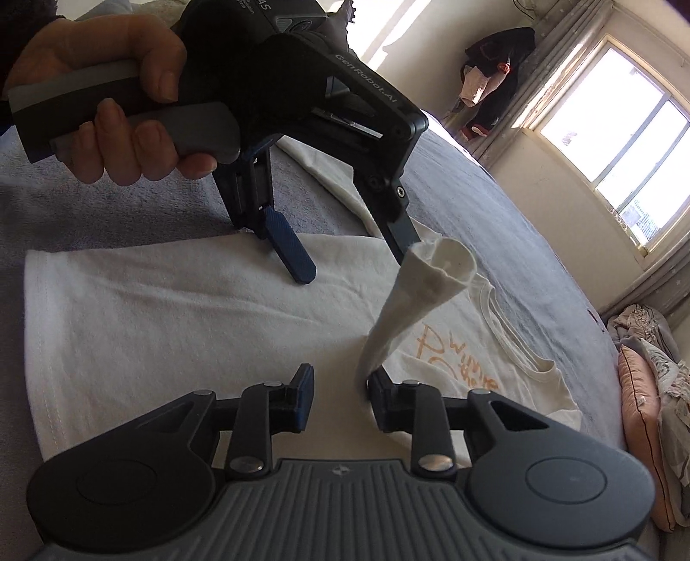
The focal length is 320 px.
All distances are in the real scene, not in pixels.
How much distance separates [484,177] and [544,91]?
58.27 inches

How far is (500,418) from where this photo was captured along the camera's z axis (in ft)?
0.251

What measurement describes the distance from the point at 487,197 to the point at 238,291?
3.385ft

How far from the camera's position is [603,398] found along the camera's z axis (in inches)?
19.73

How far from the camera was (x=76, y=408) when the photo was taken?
0.102m

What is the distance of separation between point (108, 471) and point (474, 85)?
2603 millimetres

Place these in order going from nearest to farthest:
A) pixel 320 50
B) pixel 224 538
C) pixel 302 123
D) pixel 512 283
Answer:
pixel 224 538 < pixel 320 50 < pixel 302 123 < pixel 512 283

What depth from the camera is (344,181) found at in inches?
15.55

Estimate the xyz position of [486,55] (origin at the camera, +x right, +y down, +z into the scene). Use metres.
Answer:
(1.093, -1.773, 1.715)

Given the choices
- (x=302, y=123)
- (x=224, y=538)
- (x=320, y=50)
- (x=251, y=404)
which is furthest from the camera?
(x=302, y=123)

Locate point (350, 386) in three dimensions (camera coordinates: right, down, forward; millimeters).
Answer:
(7, 60, 200)

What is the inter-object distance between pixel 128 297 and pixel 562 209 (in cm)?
261.4

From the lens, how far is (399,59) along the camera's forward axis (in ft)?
5.935

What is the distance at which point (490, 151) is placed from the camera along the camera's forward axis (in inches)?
85.94

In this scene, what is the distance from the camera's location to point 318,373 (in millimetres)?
192

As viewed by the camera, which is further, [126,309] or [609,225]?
[609,225]

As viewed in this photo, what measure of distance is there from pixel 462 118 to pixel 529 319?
7.763 ft

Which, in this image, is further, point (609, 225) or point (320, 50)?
point (609, 225)

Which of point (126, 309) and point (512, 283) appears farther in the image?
point (512, 283)

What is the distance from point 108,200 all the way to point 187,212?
6.5 centimetres

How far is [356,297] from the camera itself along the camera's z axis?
0.263 m

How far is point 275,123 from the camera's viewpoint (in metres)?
0.133

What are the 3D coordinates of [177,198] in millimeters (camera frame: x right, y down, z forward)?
(-129, -75, 223)
